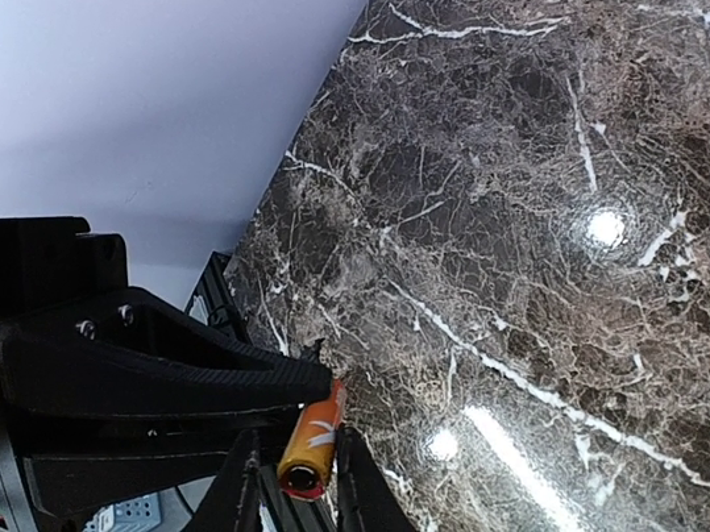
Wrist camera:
Q1. What depth would a depth sensor at the camera report for the orange battery at (x=306, y=462)? Tell me briefly.
A1. Estimated at 0.076 m.

